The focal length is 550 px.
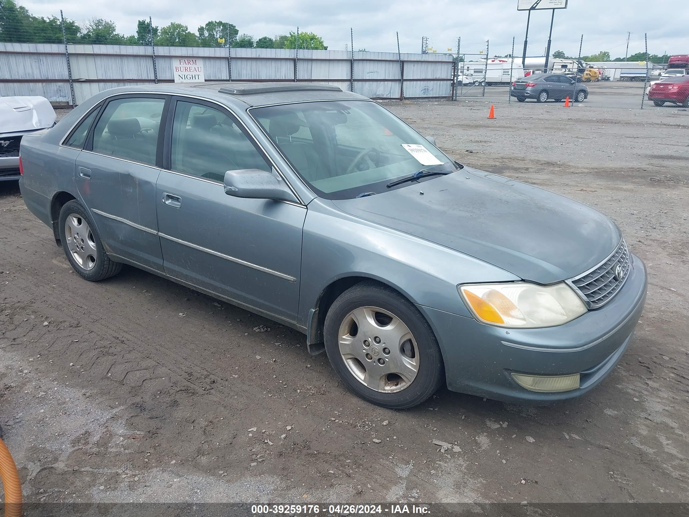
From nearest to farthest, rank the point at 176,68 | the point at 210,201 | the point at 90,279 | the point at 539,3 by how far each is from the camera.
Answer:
the point at 210,201 < the point at 90,279 < the point at 176,68 < the point at 539,3

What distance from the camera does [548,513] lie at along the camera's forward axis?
2.36m

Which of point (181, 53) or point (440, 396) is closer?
point (440, 396)

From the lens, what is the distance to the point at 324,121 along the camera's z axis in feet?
12.5

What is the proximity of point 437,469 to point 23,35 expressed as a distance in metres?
22.3

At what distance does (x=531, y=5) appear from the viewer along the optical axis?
4981cm

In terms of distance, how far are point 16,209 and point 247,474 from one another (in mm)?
6212

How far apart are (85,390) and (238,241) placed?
4.10ft

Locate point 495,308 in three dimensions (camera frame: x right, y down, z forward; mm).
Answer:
(710, 236, 2607)

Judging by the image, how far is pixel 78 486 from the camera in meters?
2.52

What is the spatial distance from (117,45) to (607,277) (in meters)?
21.2

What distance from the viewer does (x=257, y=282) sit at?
11.3ft

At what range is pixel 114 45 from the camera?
786 inches

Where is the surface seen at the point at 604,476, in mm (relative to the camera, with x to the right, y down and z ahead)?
(1214, 1018, 2584)

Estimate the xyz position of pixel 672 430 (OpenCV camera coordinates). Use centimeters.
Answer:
(172, 91, 291)

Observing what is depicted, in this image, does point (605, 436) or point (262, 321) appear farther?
point (262, 321)

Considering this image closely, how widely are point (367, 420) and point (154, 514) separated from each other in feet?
3.77

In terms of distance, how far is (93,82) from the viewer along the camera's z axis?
779 inches

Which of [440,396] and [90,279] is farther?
[90,279]

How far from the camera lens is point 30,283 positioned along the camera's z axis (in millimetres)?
4770

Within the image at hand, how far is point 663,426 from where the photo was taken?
2.95m

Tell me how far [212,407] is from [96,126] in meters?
2.64

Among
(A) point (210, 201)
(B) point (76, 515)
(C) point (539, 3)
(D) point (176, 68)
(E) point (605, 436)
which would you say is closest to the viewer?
(B) point (76, 515)
